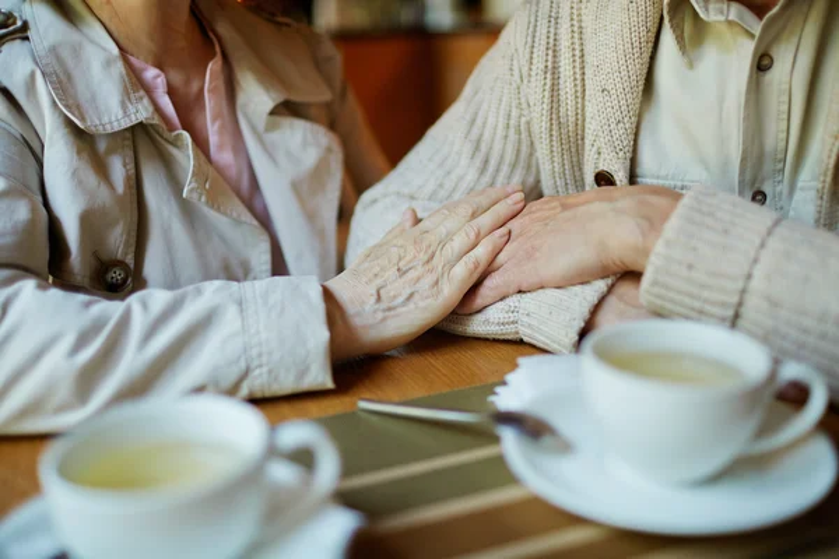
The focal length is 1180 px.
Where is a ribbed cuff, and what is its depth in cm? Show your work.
Pixel: (705, 257)
Endpoints: (664, 315), (744, 203)
Span in the image = √((744 − 664)² + (315 − 203)²) = 138 px
True span ≈ 7.5 cm
Depth = focal length × true span ÷ span in the image = 1180 × 7.5 ÷ 138 = 64.1 cm
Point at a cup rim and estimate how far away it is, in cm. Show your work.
Pixel: (144, 495)
Endpoints: (38, 470), (267, 442)
Span in the image = √((267 − 38)² + (470 − 442)²) = 231 px
True span ≈ 9.6 cm
Depth = focal length × true span ÷ span in the image = 1180 × 9.6 ÷ 231 = 49.0 cm
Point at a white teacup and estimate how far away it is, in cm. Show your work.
Pixel: (690, 410)
Endpoints: (583, 390), (824, 410)
Span in the image = √((824 − 583)² + (410 − 390)²) = 242 px
True span ≈ 10.9 cm
Depth = focal length × true span ÷ span in the image = 1180 × 10.9 ÷ 242 = 53.1 cm
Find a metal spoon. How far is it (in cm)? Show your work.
Pixel: (470, 417)
Endpoints: (358, 403), (568, 442)
Span in the image = √((568 − 358)² + (442 − 403)²) = 214 px
True span ≈ 10.7 cm
Depth = focal length × true span ÷ span in the image = 1180 × 10.7 ÷ 214 = 59.0 cm
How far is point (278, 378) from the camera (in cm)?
68.8
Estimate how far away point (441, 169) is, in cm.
89.6
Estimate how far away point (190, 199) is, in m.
0.88
